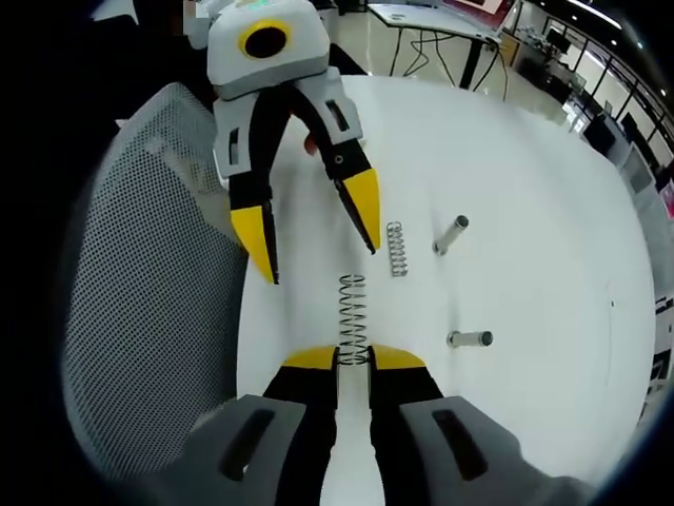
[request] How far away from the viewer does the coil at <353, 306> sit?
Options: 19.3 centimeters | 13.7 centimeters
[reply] 19.3 centimeters
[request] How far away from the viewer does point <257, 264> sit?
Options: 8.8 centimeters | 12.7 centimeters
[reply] 12.7 centimeters
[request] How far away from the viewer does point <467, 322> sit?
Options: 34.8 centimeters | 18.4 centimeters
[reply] 18.4 centimeters
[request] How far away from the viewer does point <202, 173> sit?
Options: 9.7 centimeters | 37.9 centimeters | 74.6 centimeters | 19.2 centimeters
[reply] 19.2 centimeters
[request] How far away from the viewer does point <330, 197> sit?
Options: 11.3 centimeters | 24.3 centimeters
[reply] 24.3 centimeters
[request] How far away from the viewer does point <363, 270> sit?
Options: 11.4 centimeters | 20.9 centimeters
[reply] 20.9 centimeters
